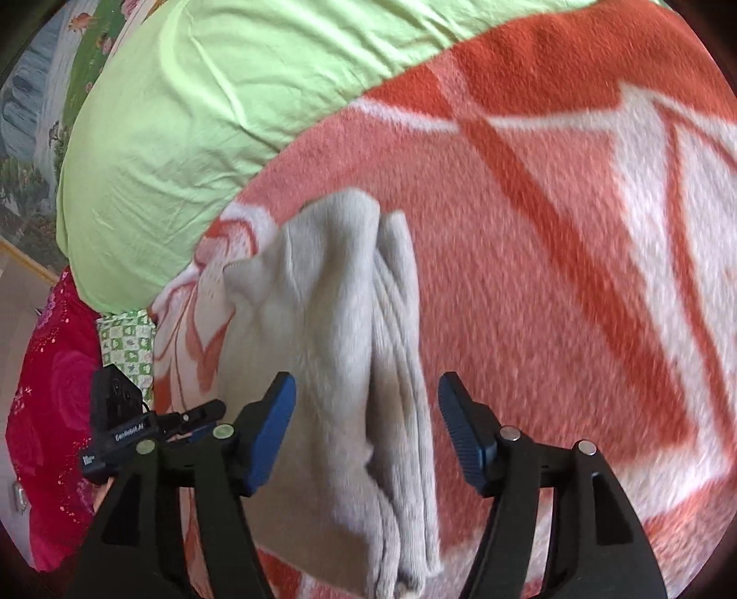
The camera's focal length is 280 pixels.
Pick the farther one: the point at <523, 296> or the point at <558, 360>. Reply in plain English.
The point at <523, 296>.

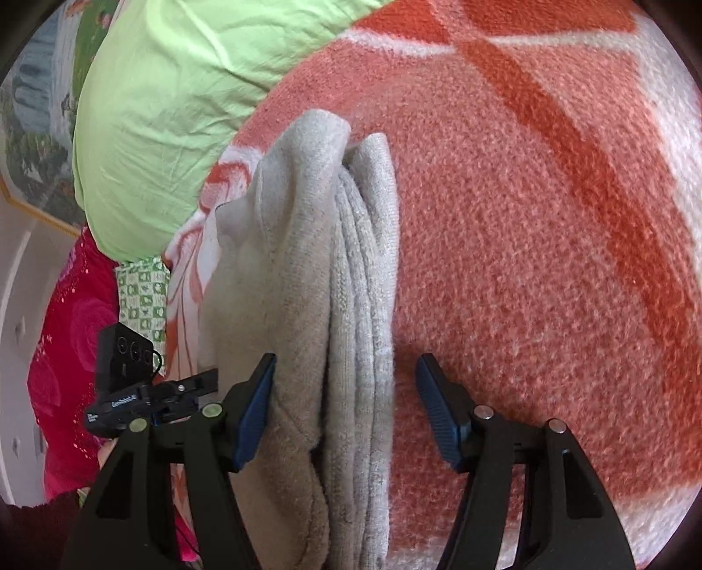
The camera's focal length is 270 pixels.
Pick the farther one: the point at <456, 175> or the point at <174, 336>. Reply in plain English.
The point at <174, 336>.

